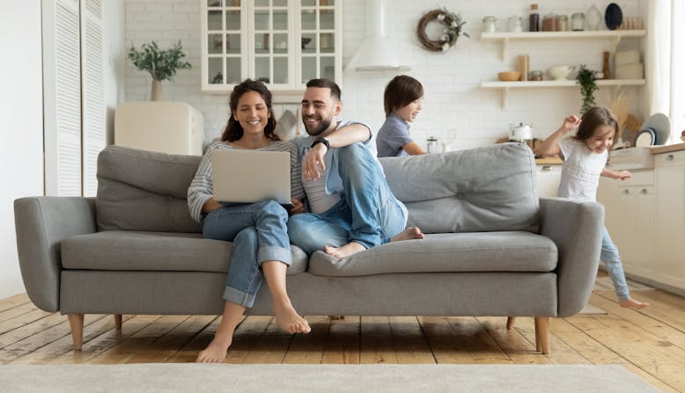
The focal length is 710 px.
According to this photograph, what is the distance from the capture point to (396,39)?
6.22m

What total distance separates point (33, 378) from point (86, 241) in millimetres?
605

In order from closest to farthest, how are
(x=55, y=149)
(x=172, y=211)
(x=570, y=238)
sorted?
(x=570, y=238)
(x=172, y=211)
(x=55, y=149)

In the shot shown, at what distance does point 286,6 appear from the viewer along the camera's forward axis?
19.6ft

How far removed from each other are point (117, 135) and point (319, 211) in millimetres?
3388

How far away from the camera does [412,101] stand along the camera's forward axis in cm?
367

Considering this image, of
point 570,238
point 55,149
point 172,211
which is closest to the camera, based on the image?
point 570,238

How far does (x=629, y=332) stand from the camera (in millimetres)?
2951

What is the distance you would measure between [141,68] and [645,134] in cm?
393

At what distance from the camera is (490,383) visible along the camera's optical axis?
203cm

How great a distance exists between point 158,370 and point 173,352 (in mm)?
401

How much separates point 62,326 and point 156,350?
0.69 meters

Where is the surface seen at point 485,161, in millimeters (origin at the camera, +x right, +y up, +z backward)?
(603, 148, -2977)

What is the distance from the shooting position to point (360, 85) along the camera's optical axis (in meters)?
6.24

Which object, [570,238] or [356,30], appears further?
[356,30]

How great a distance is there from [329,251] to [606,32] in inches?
173

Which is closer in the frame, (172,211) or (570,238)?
(570,238)

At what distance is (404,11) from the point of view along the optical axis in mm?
6215

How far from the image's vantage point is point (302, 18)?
6000 millimetres

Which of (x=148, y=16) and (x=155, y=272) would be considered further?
(x=148, y=16)

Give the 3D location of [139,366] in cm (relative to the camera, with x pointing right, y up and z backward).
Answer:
(-64, -54, -222)

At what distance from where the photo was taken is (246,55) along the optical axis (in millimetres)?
5965

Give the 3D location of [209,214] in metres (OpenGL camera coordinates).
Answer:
(-0.50, -0.07, -2.67)
